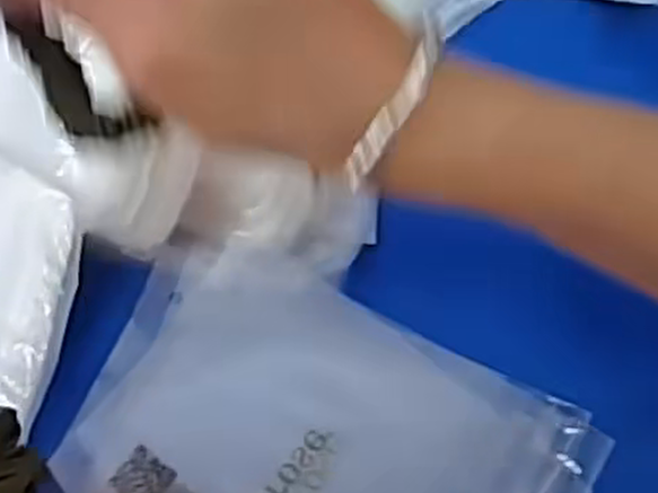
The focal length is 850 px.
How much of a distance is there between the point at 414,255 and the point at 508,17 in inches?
4.44

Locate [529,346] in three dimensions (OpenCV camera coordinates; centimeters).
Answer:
(8.6, 4.3, 35.5)

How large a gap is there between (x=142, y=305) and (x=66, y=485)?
78 mm

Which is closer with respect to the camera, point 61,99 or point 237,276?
point 61,99

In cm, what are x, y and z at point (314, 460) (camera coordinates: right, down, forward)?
(-0.5, 9.0, 35.3)

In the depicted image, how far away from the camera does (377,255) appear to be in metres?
0.364

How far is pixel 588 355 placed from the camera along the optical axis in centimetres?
34.8

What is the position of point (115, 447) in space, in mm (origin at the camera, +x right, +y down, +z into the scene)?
(-86, 83, 358)

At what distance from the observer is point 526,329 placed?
35.6 cm

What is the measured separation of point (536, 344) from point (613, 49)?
13.5 centimetres

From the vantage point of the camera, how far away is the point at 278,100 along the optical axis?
20.4cm

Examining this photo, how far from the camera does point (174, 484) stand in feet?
1.168

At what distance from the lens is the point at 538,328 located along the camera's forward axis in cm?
35.5

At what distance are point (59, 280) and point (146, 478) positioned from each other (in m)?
0.088

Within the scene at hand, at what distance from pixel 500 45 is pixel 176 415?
210mm

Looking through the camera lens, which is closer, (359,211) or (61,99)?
(61,99)

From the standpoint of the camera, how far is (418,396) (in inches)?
13.95

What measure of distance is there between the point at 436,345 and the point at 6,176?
181mm

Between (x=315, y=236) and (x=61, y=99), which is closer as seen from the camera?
(x=61, y=99)

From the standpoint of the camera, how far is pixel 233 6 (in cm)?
19.8

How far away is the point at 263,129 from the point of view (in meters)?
0.208
